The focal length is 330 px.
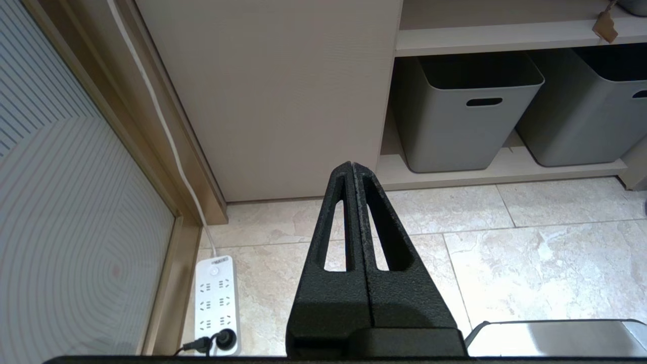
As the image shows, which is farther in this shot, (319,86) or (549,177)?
(549,177)

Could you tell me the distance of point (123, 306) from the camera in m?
0.570

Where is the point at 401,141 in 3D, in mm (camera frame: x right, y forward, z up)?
(242, 1020, 134)

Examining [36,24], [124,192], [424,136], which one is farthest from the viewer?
[424,136]

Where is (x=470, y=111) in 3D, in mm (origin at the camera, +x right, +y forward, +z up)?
(338, 751, 168)

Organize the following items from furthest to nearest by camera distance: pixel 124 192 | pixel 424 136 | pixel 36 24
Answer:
1. pixel 424 136
2. pixel 124 192
3. pixel 36 24

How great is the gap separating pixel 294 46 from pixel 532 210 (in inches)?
30.68

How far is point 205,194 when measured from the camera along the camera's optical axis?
815 millimetres

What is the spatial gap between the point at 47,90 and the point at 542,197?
43.99 inches

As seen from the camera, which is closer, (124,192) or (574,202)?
(124,192)

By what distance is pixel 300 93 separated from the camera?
64.9cm

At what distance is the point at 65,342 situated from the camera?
0.441 metres

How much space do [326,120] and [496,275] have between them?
0.555 meters

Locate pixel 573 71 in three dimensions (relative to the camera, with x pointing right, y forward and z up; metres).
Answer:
(0.594, 0.775, 0.269)

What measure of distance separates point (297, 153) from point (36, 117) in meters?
0.478

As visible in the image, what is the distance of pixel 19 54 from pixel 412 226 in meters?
0.827

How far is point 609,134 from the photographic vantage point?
833mm

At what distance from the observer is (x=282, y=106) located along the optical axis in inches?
26.42

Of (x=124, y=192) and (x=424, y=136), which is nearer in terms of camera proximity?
(x=124, y=192)

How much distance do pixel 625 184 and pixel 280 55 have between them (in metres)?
1.038

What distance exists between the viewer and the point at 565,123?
2.705 feet

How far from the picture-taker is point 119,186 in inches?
22.62

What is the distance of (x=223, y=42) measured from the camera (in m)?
0.553
